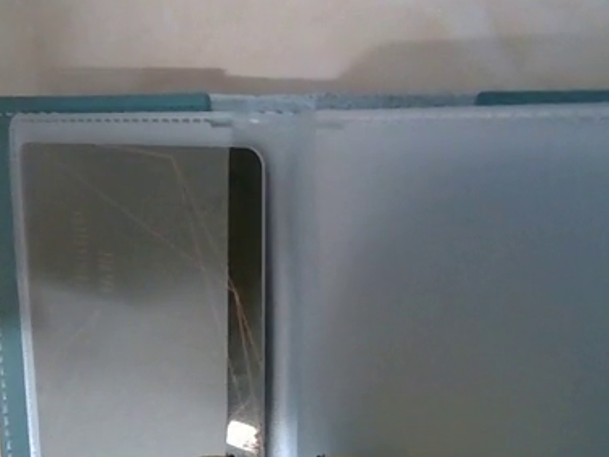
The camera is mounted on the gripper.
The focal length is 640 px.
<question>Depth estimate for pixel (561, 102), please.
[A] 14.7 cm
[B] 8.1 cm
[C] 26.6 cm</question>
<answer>B</answer>
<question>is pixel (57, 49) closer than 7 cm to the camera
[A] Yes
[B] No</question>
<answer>B</answer>
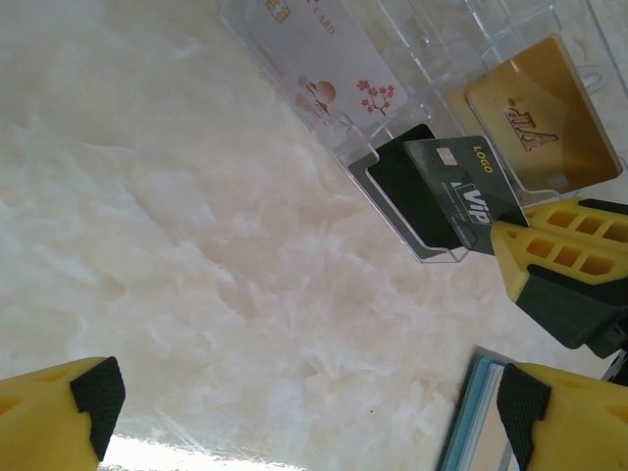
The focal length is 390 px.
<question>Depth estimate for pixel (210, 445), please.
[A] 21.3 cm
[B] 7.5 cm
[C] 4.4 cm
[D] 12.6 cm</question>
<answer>A</answer>
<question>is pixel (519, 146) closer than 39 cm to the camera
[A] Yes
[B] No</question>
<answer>A</answer>
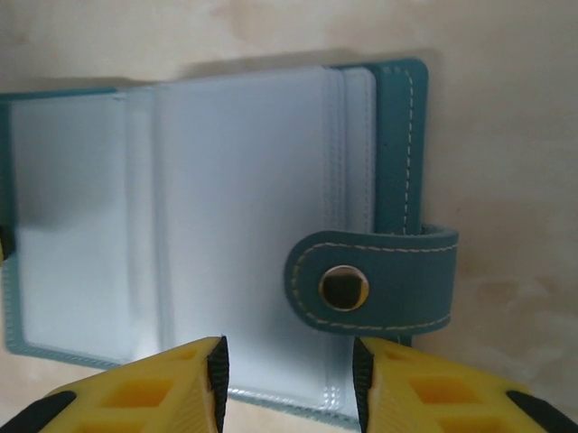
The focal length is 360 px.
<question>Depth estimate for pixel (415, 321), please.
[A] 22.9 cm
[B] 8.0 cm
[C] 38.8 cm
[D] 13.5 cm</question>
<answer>B</answer>
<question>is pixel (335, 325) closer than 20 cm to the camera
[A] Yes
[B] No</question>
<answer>A</answer>
